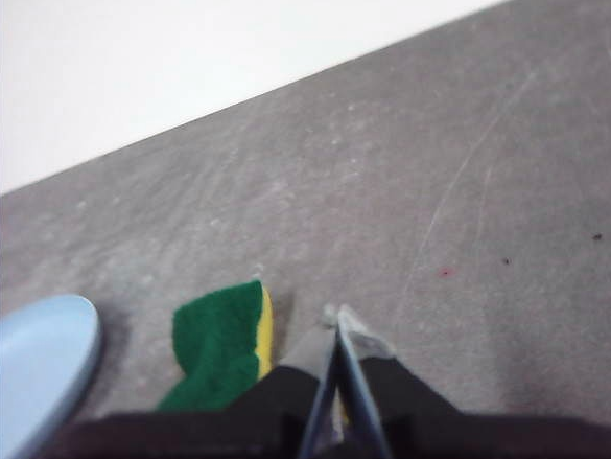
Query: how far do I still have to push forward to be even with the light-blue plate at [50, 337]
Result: 24.0 cm.
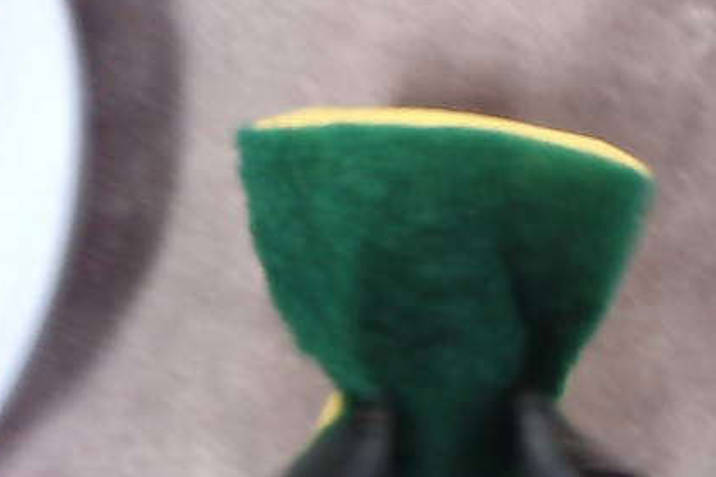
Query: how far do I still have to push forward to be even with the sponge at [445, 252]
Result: 1.1 cm.
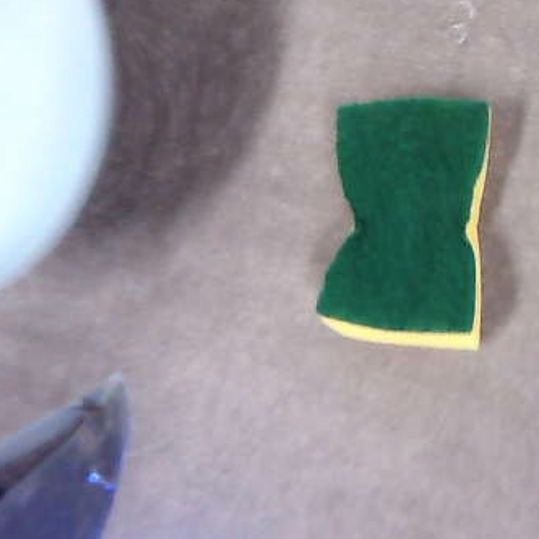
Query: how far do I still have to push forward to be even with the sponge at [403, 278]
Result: 15.5 cm.
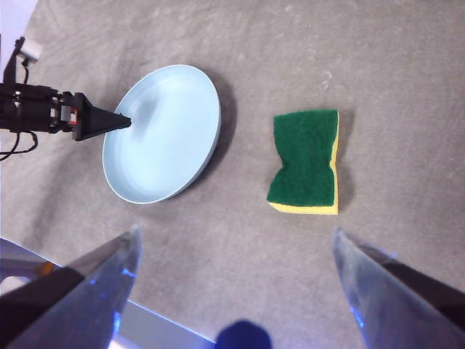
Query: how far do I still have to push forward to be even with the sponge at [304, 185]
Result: 17.0 cm.
